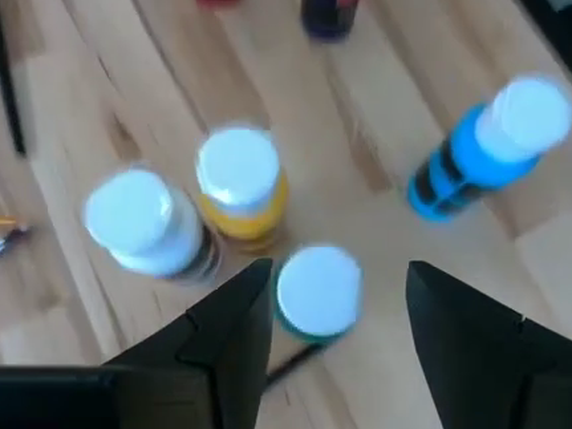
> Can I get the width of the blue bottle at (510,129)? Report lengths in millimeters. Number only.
32
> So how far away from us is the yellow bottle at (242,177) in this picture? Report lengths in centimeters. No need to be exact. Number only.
14
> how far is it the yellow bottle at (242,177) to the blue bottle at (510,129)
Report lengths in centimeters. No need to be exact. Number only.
9
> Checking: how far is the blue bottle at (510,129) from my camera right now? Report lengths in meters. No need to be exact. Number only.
0.15
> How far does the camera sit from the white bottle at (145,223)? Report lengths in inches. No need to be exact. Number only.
5
